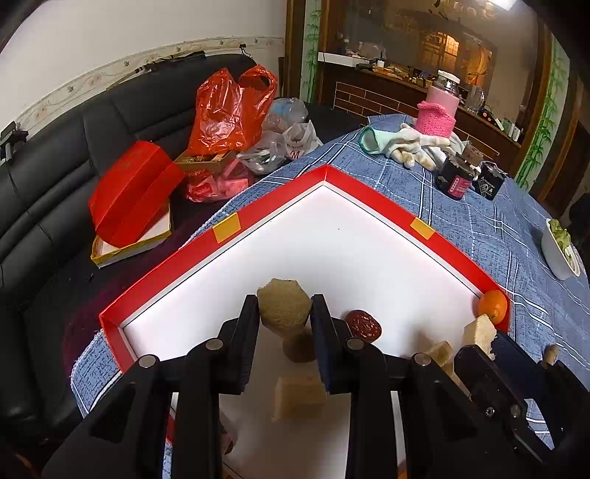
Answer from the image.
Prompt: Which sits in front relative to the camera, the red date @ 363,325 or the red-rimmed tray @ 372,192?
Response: The red date.

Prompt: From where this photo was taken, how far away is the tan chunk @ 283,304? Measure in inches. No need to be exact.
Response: 4in.

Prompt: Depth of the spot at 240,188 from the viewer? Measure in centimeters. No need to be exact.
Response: 72cm.

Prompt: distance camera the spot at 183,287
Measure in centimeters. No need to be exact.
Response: 16cm.

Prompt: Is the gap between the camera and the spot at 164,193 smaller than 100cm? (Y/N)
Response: Y.

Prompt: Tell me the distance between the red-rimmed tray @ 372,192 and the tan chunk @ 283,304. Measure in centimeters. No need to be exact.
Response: 16cm.

